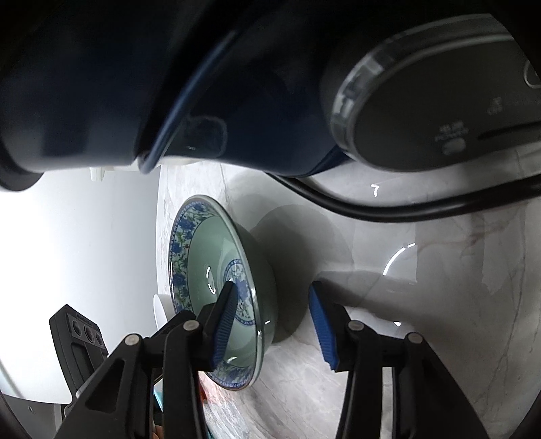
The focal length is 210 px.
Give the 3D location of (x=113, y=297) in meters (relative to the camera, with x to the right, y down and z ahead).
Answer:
(-0.732, 0.298, 0.712)

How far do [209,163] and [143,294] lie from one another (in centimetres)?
86.3

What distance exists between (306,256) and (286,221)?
0.105 feet

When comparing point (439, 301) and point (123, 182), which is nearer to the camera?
point (439, 301)

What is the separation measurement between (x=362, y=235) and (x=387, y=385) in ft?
0.351

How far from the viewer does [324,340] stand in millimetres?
80

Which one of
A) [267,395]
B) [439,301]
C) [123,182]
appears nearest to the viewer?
[439,301]

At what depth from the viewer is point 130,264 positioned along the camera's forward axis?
0.770 meters

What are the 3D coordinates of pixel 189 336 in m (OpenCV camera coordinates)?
(-0.032, 0.041, 0.070)

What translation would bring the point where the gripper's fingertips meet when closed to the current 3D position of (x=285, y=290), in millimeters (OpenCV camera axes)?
(10, 9, 31)

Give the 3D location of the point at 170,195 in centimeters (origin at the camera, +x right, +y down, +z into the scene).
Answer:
(-21.6, -8.0, 39.9)

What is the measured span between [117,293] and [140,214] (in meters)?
0.391

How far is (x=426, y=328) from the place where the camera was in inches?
3.25

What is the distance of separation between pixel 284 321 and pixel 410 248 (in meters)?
0.114

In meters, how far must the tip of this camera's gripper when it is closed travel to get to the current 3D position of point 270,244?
0.051

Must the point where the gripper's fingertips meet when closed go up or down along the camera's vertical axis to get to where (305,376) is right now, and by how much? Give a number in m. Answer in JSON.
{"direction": "down", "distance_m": 0.085}

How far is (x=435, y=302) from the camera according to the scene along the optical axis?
81 millimetres

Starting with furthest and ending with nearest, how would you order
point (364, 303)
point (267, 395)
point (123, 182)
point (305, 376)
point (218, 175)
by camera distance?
point (123, 182) > point (218, 175) > point (267, 395) > point (305, 376) > point (364, 303)

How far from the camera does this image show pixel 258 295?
0.107 metres

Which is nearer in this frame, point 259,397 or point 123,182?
point 259,397

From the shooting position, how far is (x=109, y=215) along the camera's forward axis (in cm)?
67.9

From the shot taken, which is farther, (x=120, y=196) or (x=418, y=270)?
(x=120, y=196)

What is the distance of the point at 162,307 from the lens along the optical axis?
26.8 centimetres

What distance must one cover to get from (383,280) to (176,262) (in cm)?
19.0

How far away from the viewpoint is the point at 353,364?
2.43 inches

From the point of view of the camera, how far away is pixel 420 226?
9.0 cm

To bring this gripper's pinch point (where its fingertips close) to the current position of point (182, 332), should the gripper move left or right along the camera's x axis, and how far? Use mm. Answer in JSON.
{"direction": "left", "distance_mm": 37}
